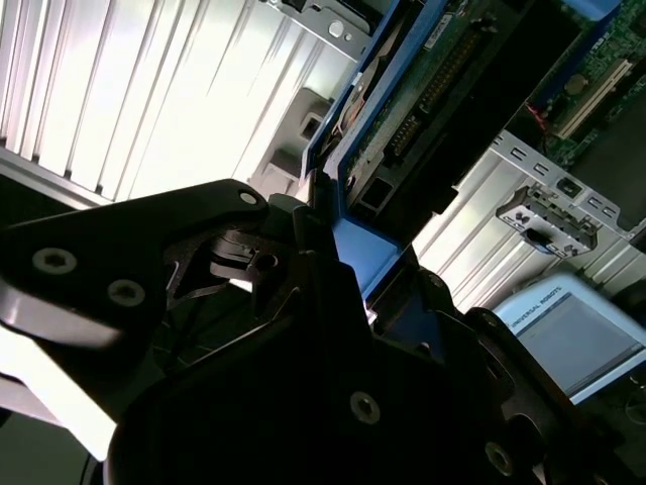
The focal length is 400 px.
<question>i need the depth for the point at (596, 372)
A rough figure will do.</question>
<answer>~0.59 metres</answer>
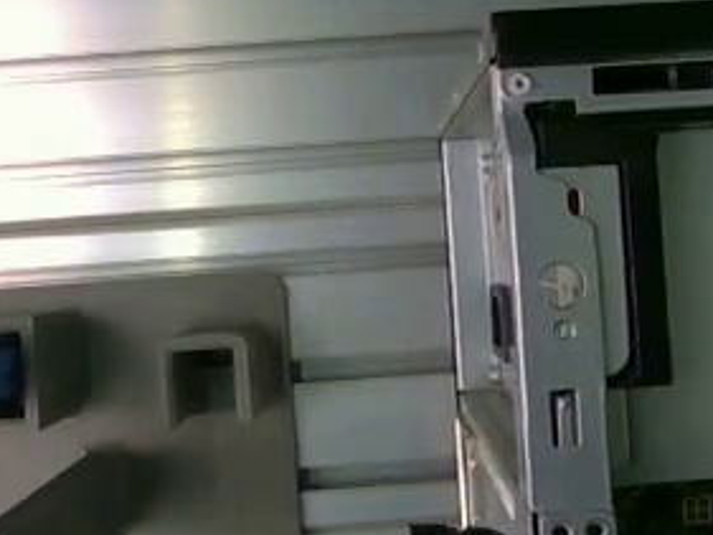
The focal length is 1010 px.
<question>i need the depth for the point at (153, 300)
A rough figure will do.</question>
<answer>~0.38 metres</answer>
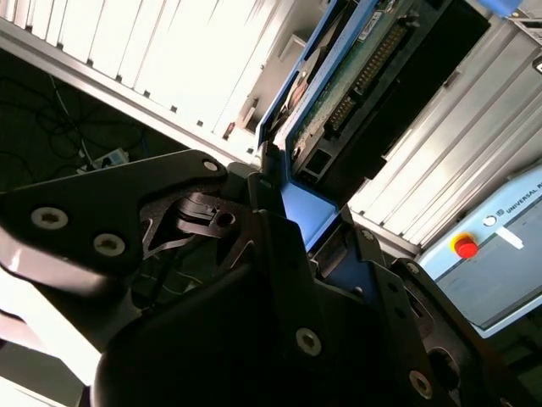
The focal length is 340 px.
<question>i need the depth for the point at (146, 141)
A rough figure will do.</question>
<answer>~1.37 metres</answer>
